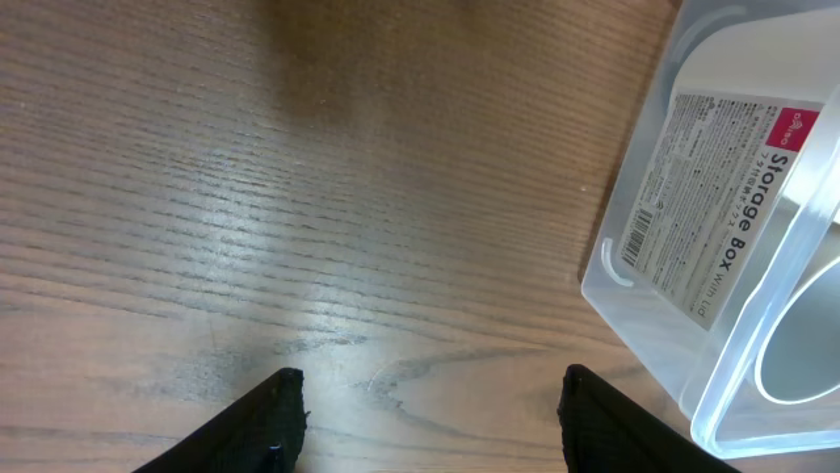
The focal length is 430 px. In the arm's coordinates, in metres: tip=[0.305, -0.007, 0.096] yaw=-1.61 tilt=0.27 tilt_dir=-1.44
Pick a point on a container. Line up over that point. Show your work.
Container: pixel (713, 277)
Where the gripper would land: (363, 220)
Error right in the image ≈ 0.109 m
Error up in the image ≈ 0.000 m
Image right, in the arm's axes = (cos(yaw), sin(yaw)) = (cos(-1.61), sin(-1.61)) = (-0.039, -0.999)
Image up, in the arm's axes = (-sin(yaw), cos(yaw)) = (0.999, -0.039)
Move = error right × image right + error up × image up = 0.109 × (-0.039, -0.999) + 0.000 × (0.999, -0.039) = (-0.004, -0.109) m
Goal = tip + move = (0.305, -0.007) + (-0.004, -0.109) = (0.301, -0.116) m
Length of the move = √((-0.004)² + (-0.109)²) = 0.109 m
Lined up before moving (within 0.02 m)? 0.109 ≥ 0.02, so no
